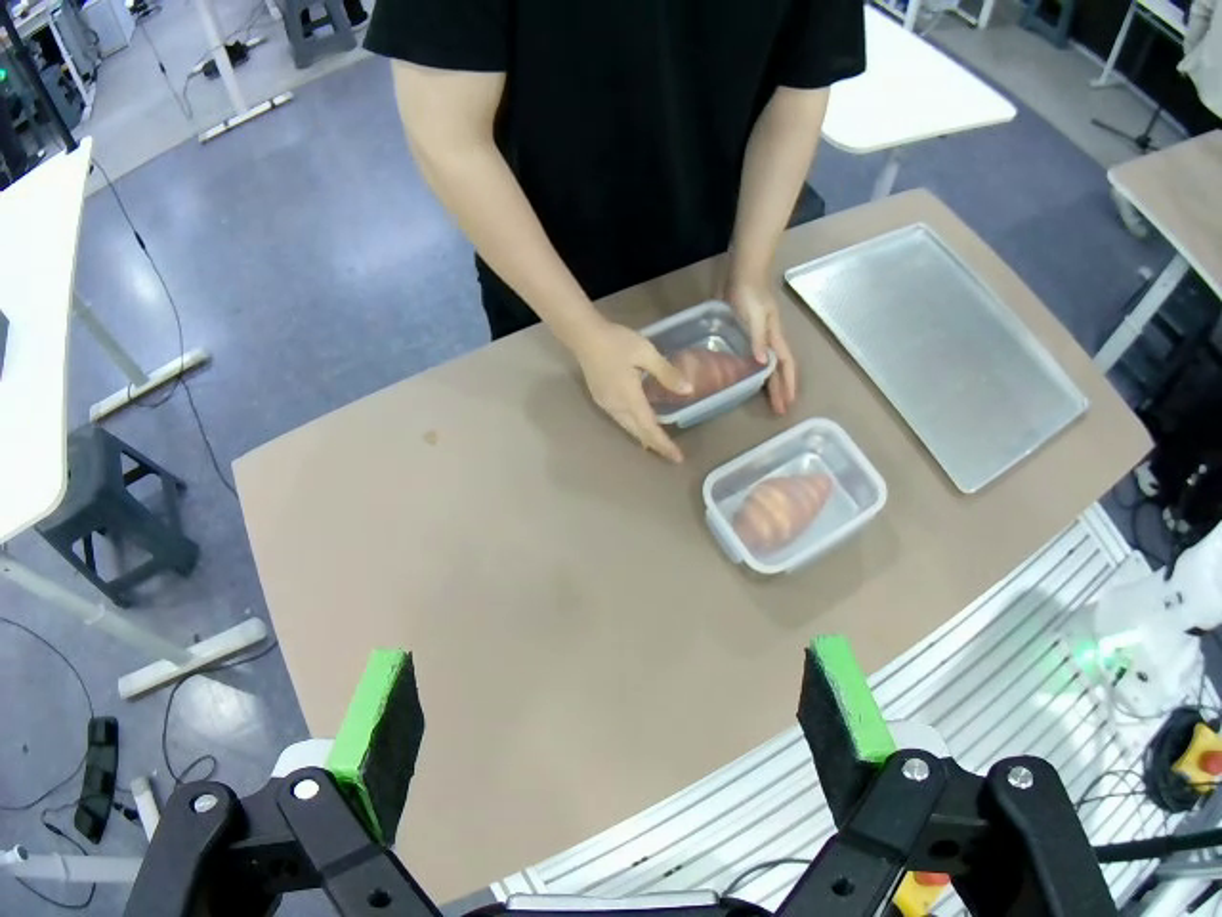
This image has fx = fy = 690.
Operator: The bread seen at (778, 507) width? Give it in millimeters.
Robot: 69 mm.
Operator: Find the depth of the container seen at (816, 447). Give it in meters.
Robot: 0.799 m.
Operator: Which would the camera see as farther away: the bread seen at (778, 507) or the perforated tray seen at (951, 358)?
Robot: The perforated tray.
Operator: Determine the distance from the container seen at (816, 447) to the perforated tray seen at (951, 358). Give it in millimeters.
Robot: 292 mm.
